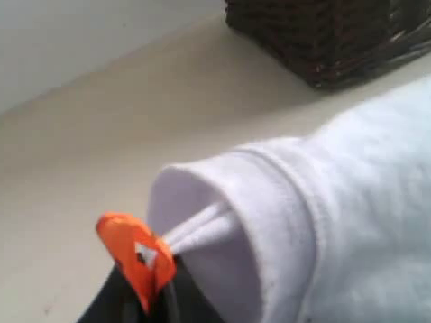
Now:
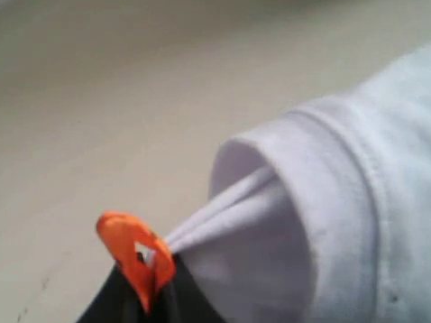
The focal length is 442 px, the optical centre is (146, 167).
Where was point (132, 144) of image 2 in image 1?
[118, 208]
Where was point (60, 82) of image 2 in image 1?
[62, 162]
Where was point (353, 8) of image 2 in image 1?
[281, 116]
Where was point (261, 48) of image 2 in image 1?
[216, 141]
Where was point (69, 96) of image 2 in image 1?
[69, 172]
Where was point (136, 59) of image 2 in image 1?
[123, 146]
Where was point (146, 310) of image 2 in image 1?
on the gripper
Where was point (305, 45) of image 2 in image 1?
[247, 140]
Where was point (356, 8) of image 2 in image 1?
[283, 116]
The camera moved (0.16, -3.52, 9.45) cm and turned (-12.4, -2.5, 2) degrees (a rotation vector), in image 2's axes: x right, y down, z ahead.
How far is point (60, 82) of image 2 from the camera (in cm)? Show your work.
Same point in image 1: (62, 162)
Lens distortion: small
Without the rotation = (62, 162) rotated by (12.4, 2.5, -2) degrees = (78, 68)
Shift in x = 78 − 60 = 18 px
Pixels from centre = 78 − 146 = -68 px
Depth = (focal length × move right − pixels from centre × move ahead) ÷ shift = (442 × 0.16 − (-68) × 9.45) ÷ 18 = (70.72 − (-642.6)) ÷ 18 = 713.32 ÷ 18 = 39.6 cm
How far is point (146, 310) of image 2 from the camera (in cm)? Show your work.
Same point in image 1: it moves with the camera, so can't triangulate
Depth by eye ≈ 9.6 cm
